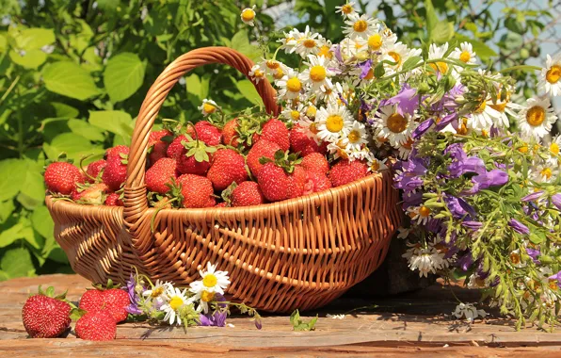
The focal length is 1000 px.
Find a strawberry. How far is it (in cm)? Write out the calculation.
Pixel: (46, 315)
Opposite edges: (26, 331), (65, 294)
Span in the image = sqrt((65 - 26)^2 + (331 - 294)^2) = 54 px
Actual span ≈ 3.9 cm
Distance = focal length * actual span / span in the image = 1000 * 3.9 / 54 = 72.2 cm
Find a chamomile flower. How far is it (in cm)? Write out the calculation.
Pixel: (536, 118)
Opposite edges: (528, 136), (544, 98)
Span in the image = sqrt((544 - 528)^2 + (136 - 98)^2) = 41 px
Actual span ≈ 2.9 cm
Distance = focal length * actual span / span in the image = 1000 * 2.9 / 41 = 70.7 cm
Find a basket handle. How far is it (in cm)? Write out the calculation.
Pixel: (154, 105)
Opposite edges: (124, 215), (230, 49)
Span in the image = sqrt((230 - 124)^2 + (215 - 49)^2) = 197 px
Actual span ≈ 14.6 cm
Distance = focal length * actual span / span in the image = 1000 * 14.6 / 197 = 74.1 cm
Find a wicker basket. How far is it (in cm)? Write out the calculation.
Pixel: (232, 236)
Opposite edges: (46, 203), (388, 242)
Span in the image = sqrt((388 - 46)^2 + (242 - 203)^2) = 344 px
Actual span ≈ 25.5 cm
Distance = focal length * actual span / span in the image = 1000 * 25.5 / 344 = 74.1 cm
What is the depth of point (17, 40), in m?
1.084
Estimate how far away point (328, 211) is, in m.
0.725
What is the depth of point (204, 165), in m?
0.760
